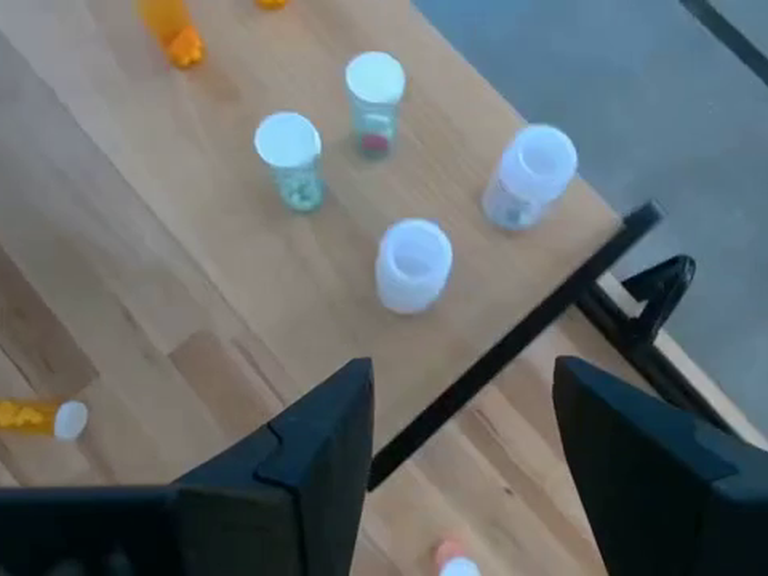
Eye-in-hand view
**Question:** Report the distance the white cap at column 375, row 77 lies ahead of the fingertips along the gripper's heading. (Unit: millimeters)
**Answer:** Roughly 157mm ahead of the tips.

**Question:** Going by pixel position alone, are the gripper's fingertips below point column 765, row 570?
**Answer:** No.

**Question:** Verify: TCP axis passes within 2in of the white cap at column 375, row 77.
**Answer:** no

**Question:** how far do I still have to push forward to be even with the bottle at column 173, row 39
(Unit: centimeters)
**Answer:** Something like 20.7cm.

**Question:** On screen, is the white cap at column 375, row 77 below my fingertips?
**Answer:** No.

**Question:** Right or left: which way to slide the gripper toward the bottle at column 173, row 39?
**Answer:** Left!

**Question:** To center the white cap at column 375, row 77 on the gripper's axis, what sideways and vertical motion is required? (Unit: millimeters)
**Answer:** You'd move 32mm to the left and 62mm up.

